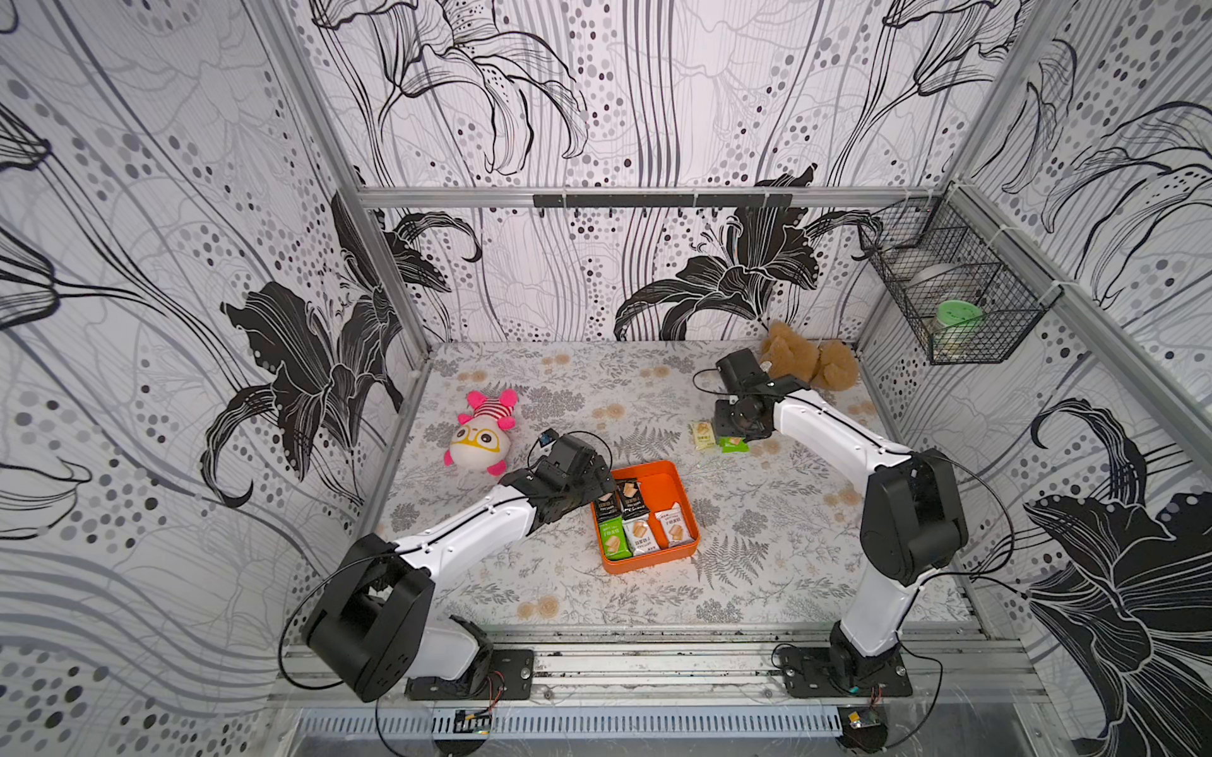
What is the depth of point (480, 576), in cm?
86.0
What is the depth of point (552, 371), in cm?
118.6
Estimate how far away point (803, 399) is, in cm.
63.1
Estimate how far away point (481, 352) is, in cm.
123.4
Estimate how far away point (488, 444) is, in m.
0.962
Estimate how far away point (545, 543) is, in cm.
90.1
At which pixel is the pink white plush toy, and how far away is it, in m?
(478, 436), 0.964 m
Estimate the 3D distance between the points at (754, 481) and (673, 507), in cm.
19.0
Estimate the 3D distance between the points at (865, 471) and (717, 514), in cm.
45.3
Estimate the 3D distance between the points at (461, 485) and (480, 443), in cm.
10.4
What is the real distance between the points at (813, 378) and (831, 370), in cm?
5.3
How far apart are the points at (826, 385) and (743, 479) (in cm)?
30.1
